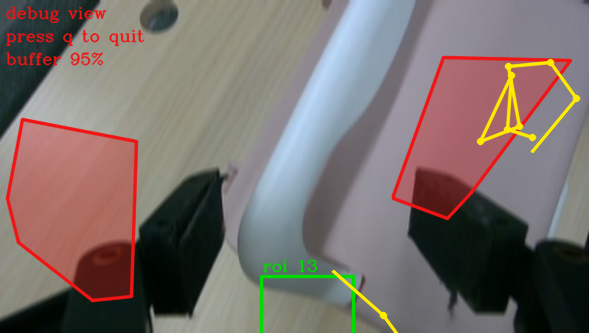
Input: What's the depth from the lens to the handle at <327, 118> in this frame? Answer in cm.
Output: 9.7 centimeters
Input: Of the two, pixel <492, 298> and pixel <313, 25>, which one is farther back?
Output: Pixel <313, 25>
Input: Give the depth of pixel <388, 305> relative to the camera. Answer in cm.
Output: 14.8 centimeters
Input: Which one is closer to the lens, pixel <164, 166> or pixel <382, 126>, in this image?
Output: Pixel <382, 126>
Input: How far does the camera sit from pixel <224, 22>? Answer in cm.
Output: 36.7 centimeters
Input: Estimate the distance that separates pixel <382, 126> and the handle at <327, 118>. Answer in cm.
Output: 8.0 centimeters
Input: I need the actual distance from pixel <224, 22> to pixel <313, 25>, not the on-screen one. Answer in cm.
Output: 10.9 centimeters
